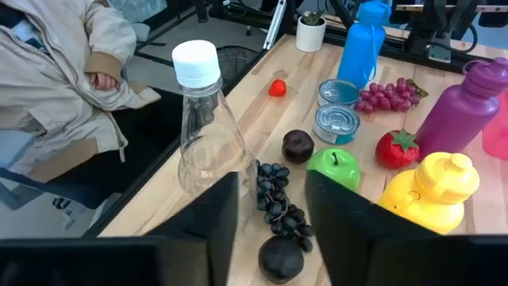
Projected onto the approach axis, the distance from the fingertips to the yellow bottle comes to 0.113 m.
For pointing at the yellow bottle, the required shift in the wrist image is down.
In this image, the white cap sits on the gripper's left.
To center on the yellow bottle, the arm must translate right.
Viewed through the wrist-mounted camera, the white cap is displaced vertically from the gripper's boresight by 0.049 m up.
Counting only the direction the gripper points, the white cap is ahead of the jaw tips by 0.084 m.
